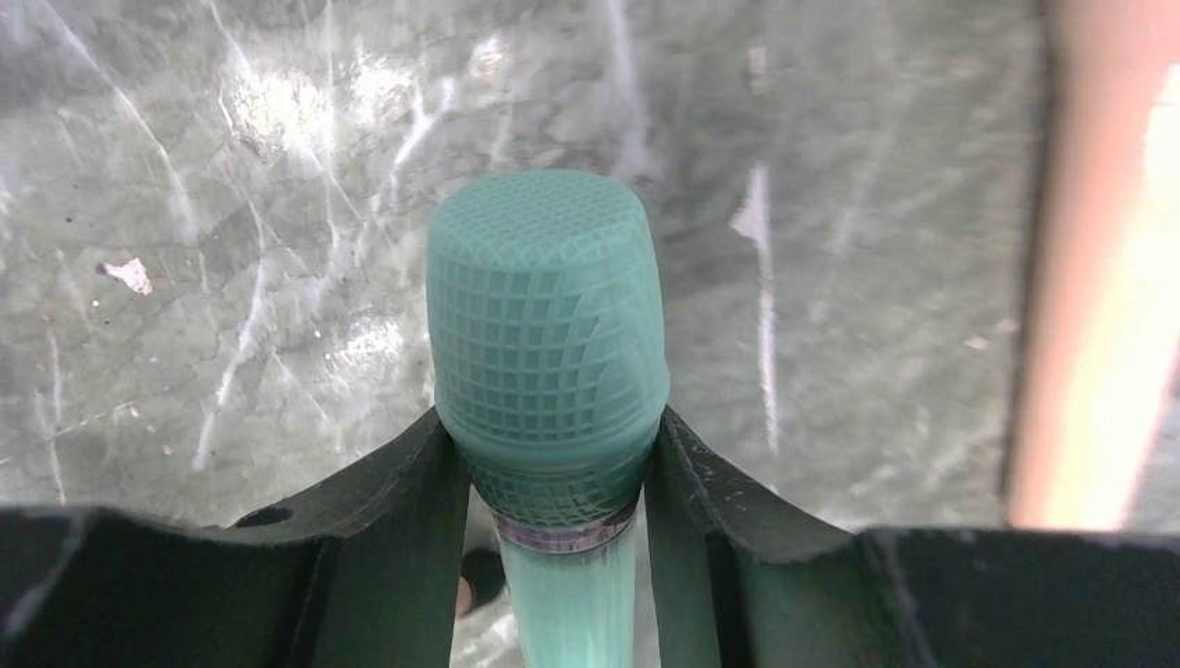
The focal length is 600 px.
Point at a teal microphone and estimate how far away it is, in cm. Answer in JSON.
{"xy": [546, 350], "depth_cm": 9.3}
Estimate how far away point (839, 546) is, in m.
0.039
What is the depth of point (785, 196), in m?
0.170
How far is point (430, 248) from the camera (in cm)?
9.7
